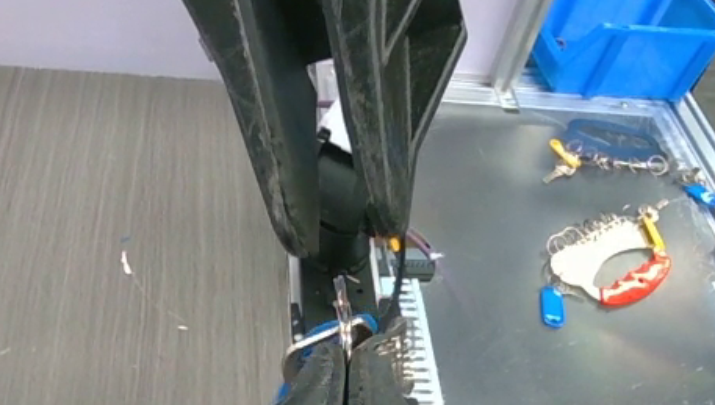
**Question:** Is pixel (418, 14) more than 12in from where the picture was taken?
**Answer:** no

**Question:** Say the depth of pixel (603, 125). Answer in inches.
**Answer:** 36in

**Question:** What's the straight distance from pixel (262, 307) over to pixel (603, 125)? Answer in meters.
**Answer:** 0.54m

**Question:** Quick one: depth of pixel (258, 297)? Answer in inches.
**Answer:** 25in

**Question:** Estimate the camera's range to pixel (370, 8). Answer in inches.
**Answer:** 6in

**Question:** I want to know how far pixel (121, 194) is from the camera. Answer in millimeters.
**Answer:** 684mm

